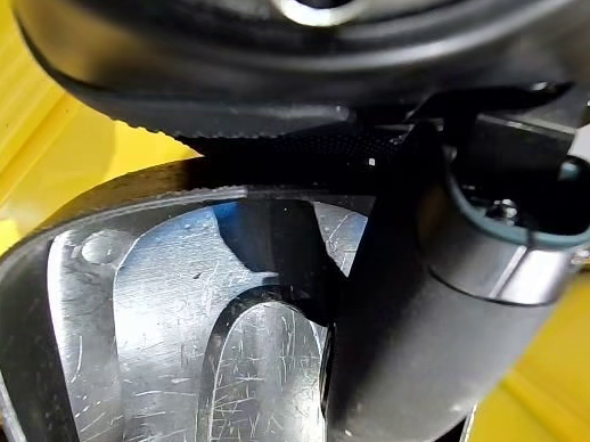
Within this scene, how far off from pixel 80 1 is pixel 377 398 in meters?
0.10

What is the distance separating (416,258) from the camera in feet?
0.21

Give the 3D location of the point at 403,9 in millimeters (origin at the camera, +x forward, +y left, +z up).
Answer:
(49, -16, 31)

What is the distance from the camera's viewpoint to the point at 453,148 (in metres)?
0.06

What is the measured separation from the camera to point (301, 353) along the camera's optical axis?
128 mm

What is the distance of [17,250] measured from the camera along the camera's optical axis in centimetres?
10.3

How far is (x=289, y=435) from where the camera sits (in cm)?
13.6

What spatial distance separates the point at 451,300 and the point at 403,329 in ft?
0.05

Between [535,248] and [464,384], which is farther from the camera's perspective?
[464,384]

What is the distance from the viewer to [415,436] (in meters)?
0.09

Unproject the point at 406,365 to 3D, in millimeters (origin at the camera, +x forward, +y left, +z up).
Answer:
(75, -25, -32)

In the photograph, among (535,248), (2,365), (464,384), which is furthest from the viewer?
(2,365)

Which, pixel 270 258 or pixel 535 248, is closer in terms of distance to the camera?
pixel 535 248

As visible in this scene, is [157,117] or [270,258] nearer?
[157,117]

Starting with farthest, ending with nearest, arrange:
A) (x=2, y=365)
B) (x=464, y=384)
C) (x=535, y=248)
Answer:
(x=2, y=365) → (x=464, y=384) → (x=535, y=248)

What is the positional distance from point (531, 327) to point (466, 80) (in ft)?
0.15

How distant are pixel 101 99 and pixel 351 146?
0.168 ft

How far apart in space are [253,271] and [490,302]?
3.22 inches

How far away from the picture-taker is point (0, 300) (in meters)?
0.10

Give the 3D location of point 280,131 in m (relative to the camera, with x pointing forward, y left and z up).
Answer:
(0.067, 0.003, 0.017)

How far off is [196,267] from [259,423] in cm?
6.8

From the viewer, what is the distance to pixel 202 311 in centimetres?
12.6

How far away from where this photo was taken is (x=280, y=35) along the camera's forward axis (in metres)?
0.05
